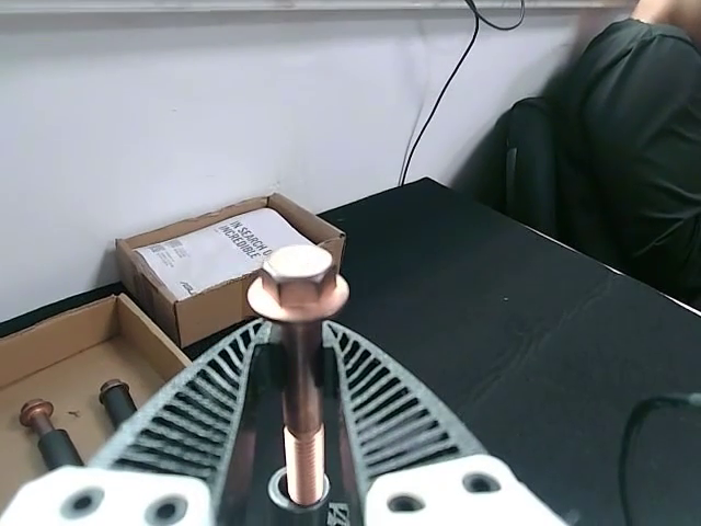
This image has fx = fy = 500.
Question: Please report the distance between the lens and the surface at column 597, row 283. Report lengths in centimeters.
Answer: 62.5 cm.

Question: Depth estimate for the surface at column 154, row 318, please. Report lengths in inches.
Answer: Maybe 16.7 in.

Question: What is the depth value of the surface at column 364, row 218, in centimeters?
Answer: The surface at column 364, row 218 sits about 65.9 cm away.

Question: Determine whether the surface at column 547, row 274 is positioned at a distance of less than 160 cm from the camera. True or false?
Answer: True

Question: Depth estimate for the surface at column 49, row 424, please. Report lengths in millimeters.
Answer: 317 mm, roughly.

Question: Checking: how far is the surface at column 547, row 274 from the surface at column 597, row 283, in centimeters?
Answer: About 6.5 cm apart.

